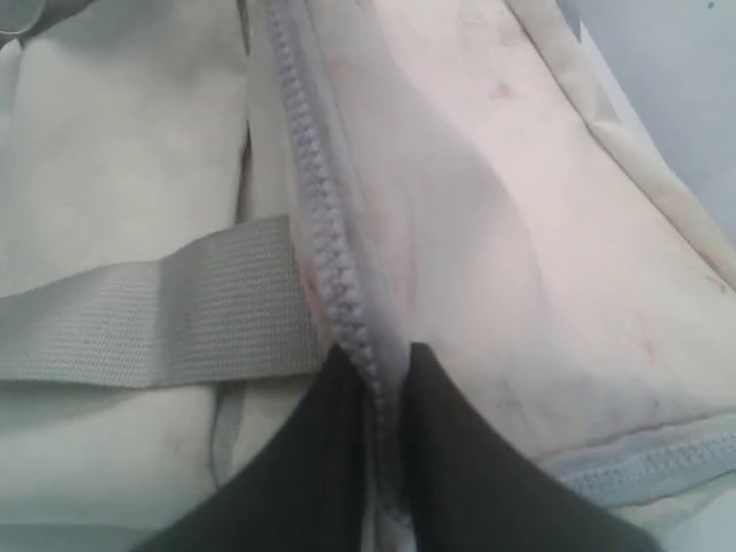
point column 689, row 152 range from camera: 0.577 metres
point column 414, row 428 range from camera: 0.084 metres
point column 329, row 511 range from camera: 0.064 metres
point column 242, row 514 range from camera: 0.063 metres
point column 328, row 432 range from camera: 0.084 metres
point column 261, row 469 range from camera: 0.074 metres
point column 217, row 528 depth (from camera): 0.061 metres
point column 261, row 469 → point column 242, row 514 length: 0.011 metres
